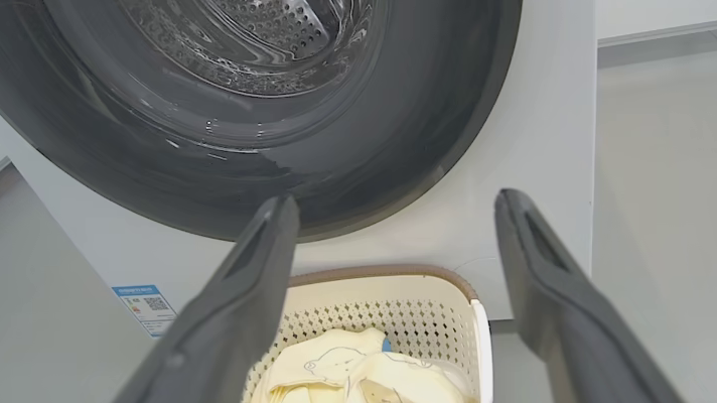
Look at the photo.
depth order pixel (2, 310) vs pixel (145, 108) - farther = pixel (2, 310)
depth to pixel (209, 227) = 50.1cm
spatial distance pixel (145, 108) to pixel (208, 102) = 5.6cm
